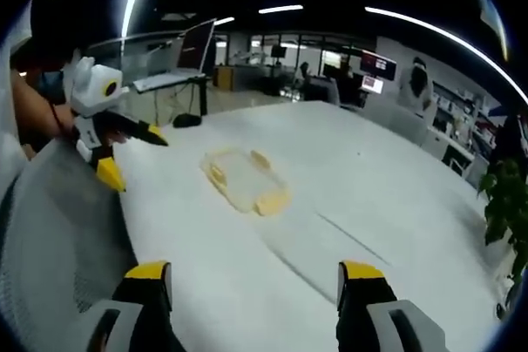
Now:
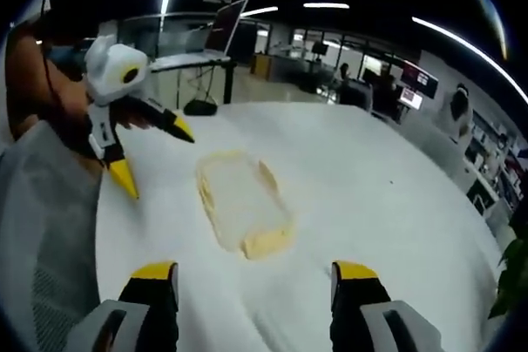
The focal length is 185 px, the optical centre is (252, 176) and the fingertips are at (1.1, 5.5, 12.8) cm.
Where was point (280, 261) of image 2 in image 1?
[286, 214]
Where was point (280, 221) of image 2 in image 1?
[278, 189]
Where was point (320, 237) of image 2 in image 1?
[311, 196]
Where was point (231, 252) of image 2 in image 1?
[246, 213]
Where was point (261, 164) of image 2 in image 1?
[254, 152]
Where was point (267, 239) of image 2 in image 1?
[273, 202]
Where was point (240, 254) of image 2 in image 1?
[254, 214]
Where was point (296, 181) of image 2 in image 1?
[283, 161]
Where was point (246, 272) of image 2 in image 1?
[261, 224]
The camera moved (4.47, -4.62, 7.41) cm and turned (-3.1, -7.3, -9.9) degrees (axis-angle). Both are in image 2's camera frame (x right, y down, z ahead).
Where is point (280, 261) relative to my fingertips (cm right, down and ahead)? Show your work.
In image 1: (286, 214)
Lens distortion: too large to triangulate
Estimated depth ≈ 20.2 cm
Right of the camera ≈ 3.4 cm
Down from the camera ≈ 10.1 cm
Offset = (right, down, depth) − fingertips = (3.4, 10.1, 20.2) − (1.1, 5.5, 12.8) = (2.3, 4.6, 7.4) cm
Between the fingers? no
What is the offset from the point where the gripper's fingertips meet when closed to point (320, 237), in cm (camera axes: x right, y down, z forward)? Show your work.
In image 1: (311, 196)
Lens distortion: too large to triangulate
Estimated depth ≈ 23.4 cm
Right of the camera ≈ 9.4 cm
Down from the camera ≈ 8.4 cm
Offset = (right, down, depth) − fingertips = (9.4, 8.4, 23.4) − (1.1, 5.5, 12.8) = (8.3, 2.9, 10.6) cm
Between the fingers? no
